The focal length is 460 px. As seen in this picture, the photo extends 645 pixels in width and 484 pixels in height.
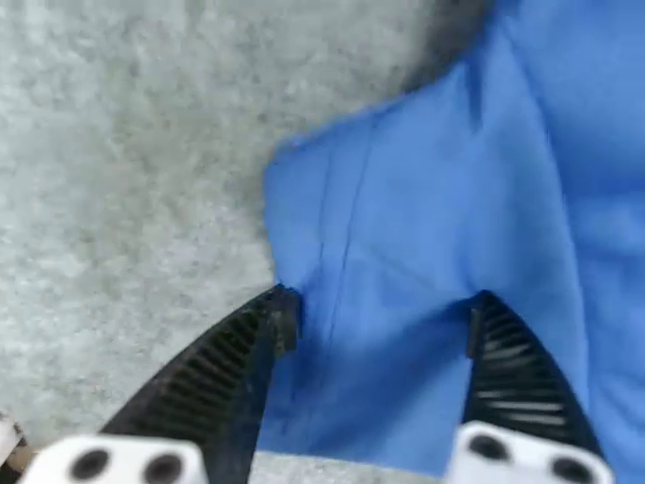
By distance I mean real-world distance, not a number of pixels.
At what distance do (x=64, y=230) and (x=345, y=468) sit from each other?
0.108 m

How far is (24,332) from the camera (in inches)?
5.10

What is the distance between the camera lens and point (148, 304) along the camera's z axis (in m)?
0.119

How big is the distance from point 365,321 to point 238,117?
57 millimetres

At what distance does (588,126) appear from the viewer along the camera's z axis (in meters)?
0.086

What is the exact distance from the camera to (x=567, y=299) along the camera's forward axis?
10.2cm

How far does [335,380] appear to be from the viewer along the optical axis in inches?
4.84

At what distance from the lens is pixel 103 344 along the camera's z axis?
0.422ft

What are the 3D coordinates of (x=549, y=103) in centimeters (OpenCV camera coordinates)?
(4.2, -2.6, 8.5)

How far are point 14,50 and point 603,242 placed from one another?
0.406 ft

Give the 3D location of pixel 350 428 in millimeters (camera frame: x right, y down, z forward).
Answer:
(8, 51, 127)

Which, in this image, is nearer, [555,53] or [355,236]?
[555,53]

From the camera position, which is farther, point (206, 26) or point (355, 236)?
point (355, 236)

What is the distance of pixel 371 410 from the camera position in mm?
125

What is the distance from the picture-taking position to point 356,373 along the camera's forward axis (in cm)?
12.1

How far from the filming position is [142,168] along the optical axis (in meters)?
0.098

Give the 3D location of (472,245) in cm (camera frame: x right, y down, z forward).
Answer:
(3.3, 0.1, 10.2)

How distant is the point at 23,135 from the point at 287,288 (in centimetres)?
6.6

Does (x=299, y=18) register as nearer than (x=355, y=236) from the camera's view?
Yes

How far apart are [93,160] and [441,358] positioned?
0.305 ft

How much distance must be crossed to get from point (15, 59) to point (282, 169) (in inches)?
2.21
